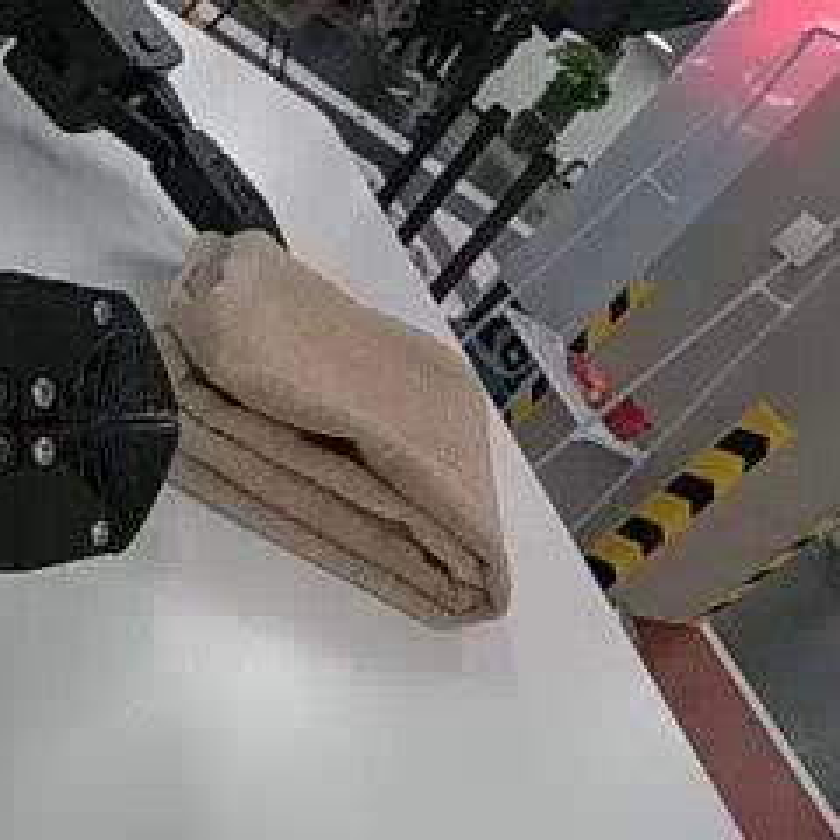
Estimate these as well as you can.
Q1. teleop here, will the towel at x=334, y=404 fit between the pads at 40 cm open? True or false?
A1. True.

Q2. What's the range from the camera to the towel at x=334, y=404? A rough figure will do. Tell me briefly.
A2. The distance from the camera to the towel at x=334, y=404 is 31 cm.

